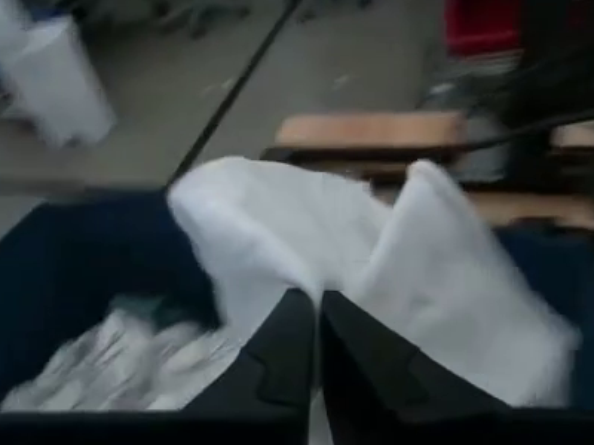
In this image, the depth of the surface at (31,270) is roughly 377 millimeters.
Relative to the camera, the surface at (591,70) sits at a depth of 398 millimeters.
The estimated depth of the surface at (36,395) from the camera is 339 millimeters.
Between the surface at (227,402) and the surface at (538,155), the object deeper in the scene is the surface at (538,155).
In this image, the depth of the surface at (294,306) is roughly 96 millimeters.
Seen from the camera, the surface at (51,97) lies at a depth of 2239 millimeters.
